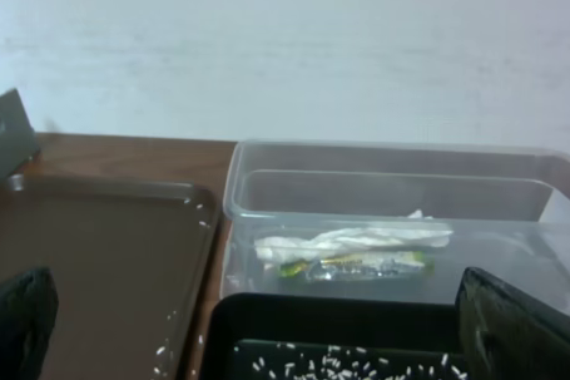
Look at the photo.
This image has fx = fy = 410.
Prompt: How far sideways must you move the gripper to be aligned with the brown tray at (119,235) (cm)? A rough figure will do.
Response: left: 14 cm

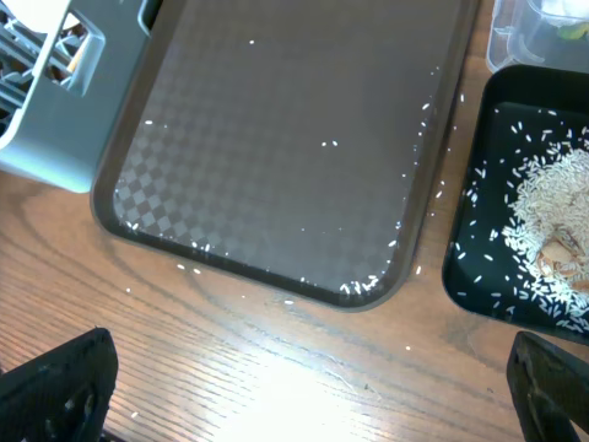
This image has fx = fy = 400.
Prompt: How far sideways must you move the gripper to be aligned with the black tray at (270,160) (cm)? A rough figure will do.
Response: left: 3 cm

